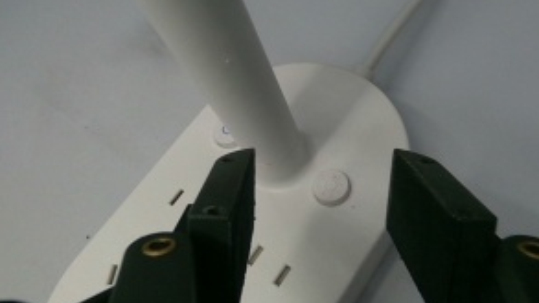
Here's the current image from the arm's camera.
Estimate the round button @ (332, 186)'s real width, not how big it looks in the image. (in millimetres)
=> 14 millimetres.
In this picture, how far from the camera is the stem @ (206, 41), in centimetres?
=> 9.4 centimetres.
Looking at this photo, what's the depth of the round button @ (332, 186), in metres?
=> 0.149 metres.
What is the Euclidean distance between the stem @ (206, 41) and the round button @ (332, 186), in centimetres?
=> 7.6 centimetres.
